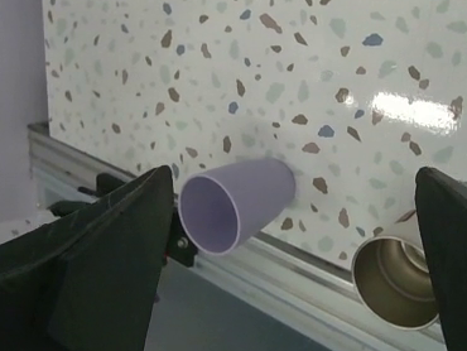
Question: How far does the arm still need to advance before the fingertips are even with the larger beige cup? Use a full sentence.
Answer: The larger beige cup lies ahead of the gripper tips, along the gripper axis, by 10.0 cm.

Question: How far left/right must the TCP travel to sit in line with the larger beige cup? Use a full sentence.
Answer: Measured left/right from the fingertips, the larger beige cup sits 8.4 cm right.

